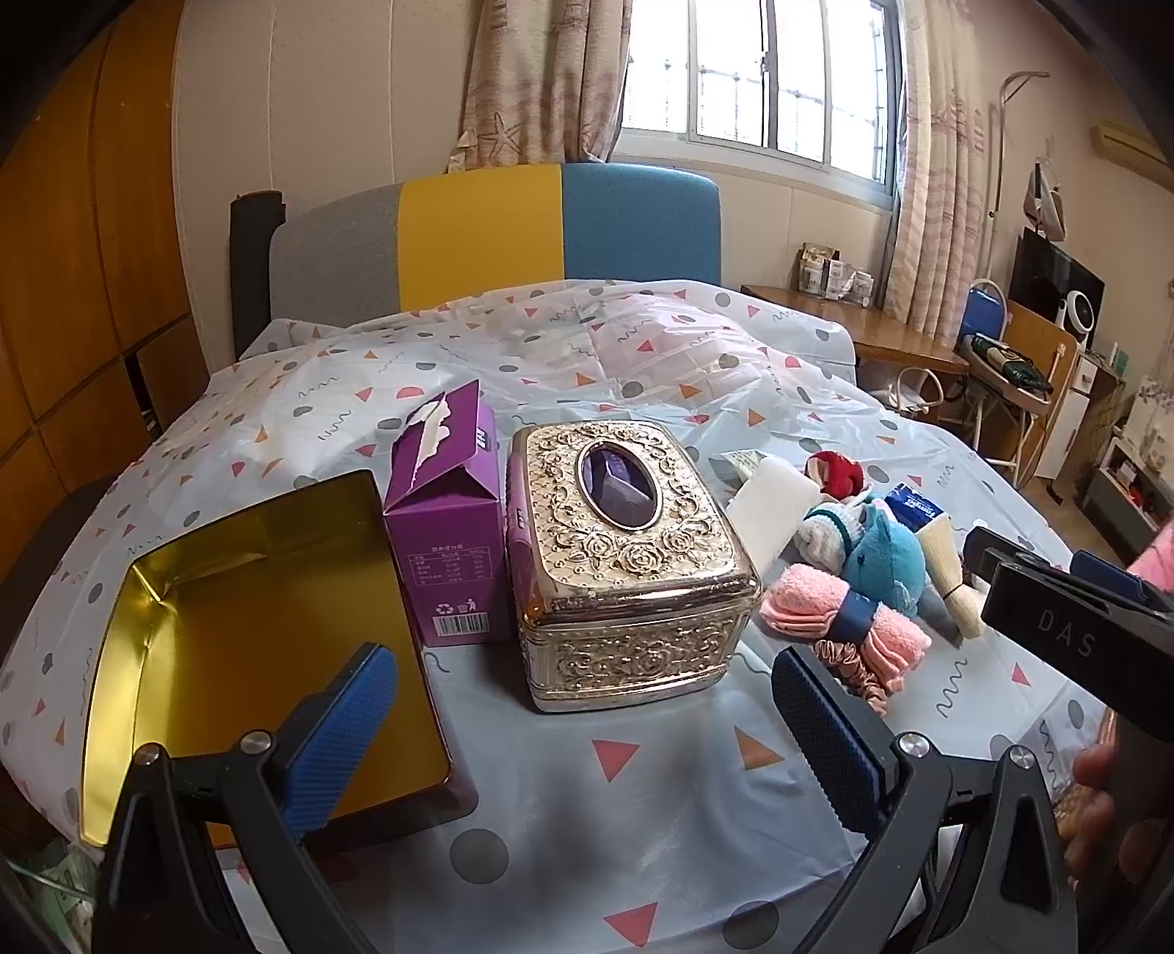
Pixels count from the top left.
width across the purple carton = 2.4 inches.
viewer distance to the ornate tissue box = 8.3 inches.
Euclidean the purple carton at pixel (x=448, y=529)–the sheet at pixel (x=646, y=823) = 7.5 inches.
